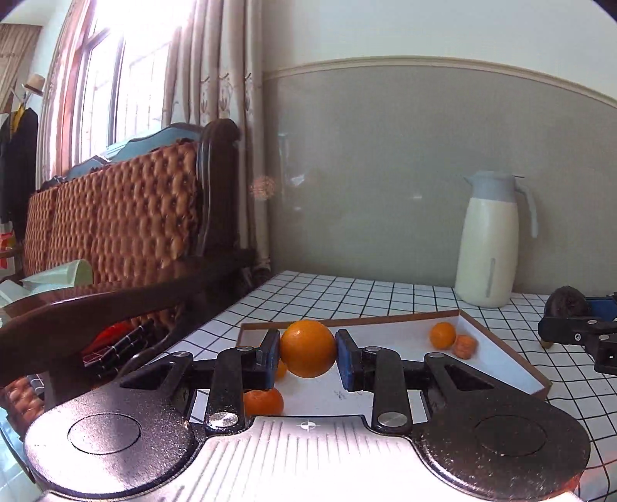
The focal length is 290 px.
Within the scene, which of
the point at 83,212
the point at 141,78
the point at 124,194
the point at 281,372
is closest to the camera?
the point at 281,372

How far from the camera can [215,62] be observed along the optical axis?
64.0 cm

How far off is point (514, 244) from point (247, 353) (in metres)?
0.578

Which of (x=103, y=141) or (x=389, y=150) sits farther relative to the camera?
(x=103, y=141)

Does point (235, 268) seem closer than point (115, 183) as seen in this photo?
Yes

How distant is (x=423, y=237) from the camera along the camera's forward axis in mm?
654

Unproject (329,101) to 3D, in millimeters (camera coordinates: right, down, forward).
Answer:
(52, -419, 648)

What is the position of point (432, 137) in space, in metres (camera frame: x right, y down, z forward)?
(0.293, -0.305, 0.586)

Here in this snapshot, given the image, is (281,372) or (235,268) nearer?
(281,372)

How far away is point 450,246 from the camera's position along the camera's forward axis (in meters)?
0.634

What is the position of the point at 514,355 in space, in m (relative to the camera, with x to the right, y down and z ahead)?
(0.253, 0.109, 0.276)

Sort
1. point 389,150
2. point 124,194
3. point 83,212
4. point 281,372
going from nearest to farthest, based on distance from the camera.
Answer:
point 281,372
point 389,150
point 124,194
point 83,212

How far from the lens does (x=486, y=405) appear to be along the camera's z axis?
0.193 ft

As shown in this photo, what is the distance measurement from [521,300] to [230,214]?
0.743 m

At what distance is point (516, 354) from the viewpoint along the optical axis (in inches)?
10.78

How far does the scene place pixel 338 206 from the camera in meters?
0.711

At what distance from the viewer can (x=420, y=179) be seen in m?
0.624

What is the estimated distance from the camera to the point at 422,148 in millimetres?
603

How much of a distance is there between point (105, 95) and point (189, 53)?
3.558ft

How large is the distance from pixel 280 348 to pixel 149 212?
26.80 inches

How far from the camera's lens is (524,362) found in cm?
25.7

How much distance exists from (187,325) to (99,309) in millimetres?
290
